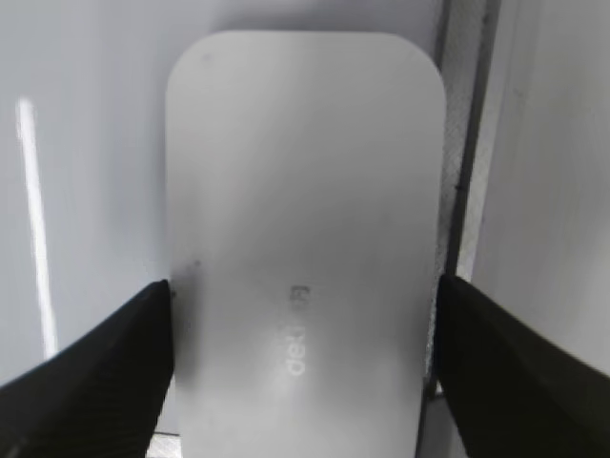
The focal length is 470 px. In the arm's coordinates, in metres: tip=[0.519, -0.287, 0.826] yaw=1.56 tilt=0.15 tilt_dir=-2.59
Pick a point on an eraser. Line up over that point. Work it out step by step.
Eraser: pixel (305, 210)
Spot straight below the gripper: (302, 309)
Gap right in the picture ≈ 0.001 m
Gap up in the picture ≈ 0.028 m
Picture right, in the arm's axes = (cos(yaw), sin(yaw)) = (cos(1.56), sin(1.56)) = (0.011, 1.000)
Picture up, in the arm's axes = (-sin(yaw), cos(yaw)) = (-1.000, 0.011)
Move = gap right × picture right + gap up × picture up = 0.001 × (0.011, 1.000) + 0.028 × (-1.000, 0.011) = (-0.028, 0.001) m
Target = tip + move = (0.519, -0.287) + (-0.028, 0.001) = (0.491, -0.286) m
Distance to move = √((-0.028)² + 0.001²) = 0.028 m
Lined up to begin with (within 0.02 m)? 0.028 ≥ 0.02, so no
